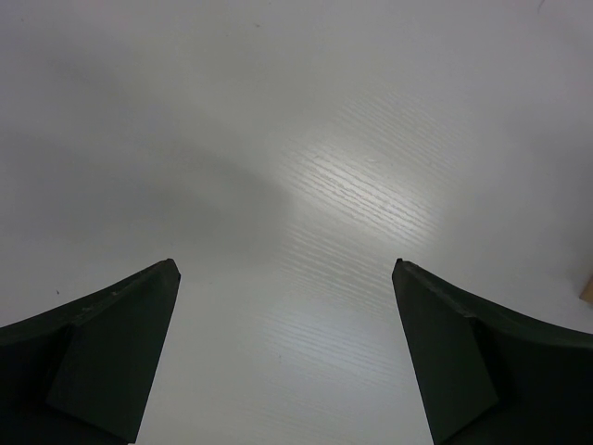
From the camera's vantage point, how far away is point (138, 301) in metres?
0.115

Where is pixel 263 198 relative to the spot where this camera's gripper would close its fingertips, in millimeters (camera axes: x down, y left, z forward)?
(-36, 20, 115)

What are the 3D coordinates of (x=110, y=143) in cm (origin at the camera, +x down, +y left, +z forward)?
(-5.3, 12.6, 23.9)

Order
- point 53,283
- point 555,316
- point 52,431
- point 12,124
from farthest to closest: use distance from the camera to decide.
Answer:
point 555,316 → point 53,283 → point 12,124 → point 52,431

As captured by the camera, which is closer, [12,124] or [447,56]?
[12,124]

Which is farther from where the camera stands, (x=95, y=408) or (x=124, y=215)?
(x=124, y=215)

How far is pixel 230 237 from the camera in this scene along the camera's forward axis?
0.266 metres

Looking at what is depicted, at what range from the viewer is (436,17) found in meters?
0.258

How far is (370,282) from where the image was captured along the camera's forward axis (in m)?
0.293

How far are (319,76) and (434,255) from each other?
6.60 inches

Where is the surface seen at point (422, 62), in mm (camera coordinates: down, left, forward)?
(-117, -89, 263)

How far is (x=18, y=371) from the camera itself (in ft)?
0.220

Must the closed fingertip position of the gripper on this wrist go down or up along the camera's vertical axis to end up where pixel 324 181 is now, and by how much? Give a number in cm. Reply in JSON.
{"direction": "up", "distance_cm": 4.9}

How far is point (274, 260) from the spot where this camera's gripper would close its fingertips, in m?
0.127

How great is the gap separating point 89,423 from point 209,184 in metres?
0.184

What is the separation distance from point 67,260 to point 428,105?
283 mm

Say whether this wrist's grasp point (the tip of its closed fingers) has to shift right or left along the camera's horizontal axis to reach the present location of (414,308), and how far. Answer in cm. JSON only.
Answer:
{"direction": "right", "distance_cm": 4.6}

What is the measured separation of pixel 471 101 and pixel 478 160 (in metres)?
0.046

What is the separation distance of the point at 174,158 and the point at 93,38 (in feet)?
0.286

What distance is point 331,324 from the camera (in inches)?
11.61

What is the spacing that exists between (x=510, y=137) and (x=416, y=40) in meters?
0.109

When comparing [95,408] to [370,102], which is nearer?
[95,408]

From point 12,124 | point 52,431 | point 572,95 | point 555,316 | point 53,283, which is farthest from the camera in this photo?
point 555,316

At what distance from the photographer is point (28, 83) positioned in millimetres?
224

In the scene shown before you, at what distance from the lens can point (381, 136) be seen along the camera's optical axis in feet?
0.884

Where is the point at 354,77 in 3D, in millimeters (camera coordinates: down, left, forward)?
(-103, -39, 257)

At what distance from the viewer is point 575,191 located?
12.15 inches
